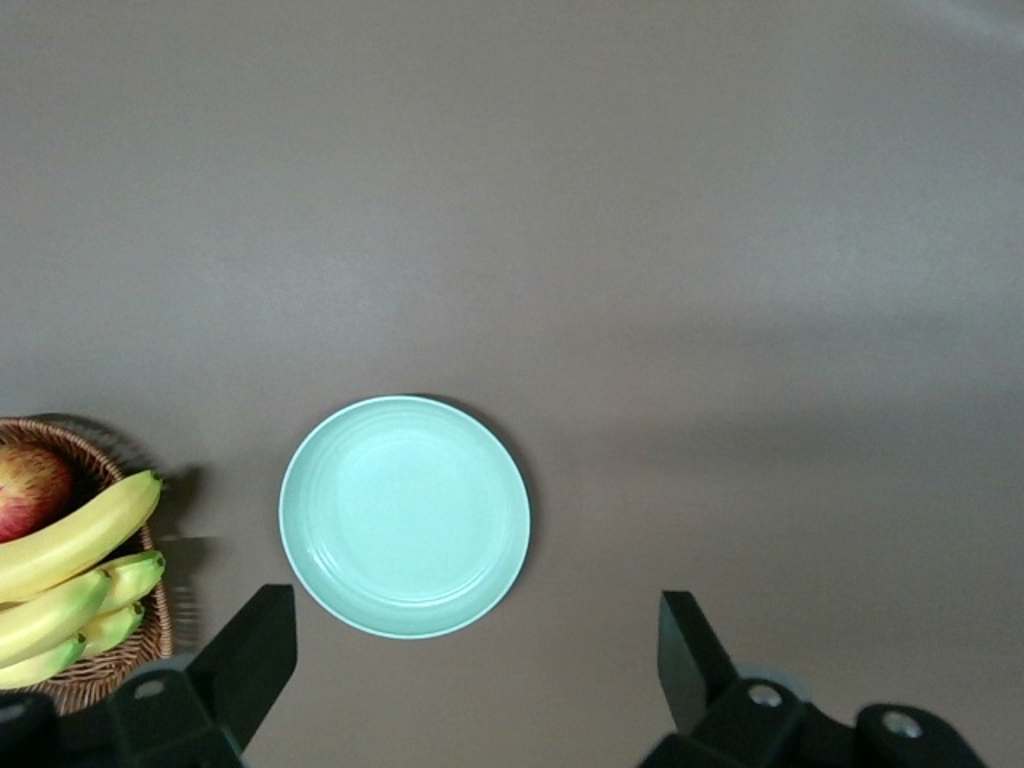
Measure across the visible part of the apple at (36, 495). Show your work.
True size ≈ 6.3 cm
Edges: (36, 445), (36, 528)
Apparent size = 528 - 445 = 83 px
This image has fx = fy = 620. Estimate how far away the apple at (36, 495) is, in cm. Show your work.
Distance from the camera = focal length * true size / apparent size = 620 * 6.3 / 83 = 47.1 cm
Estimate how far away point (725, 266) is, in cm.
47.7
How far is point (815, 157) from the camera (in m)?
0.46
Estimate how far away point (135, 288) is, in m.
0.49
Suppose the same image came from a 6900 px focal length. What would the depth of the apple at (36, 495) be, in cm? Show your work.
Distance from the camera = focal length * true size / apparent size = 6900 * 6.3 / 83 = 523.7 cm
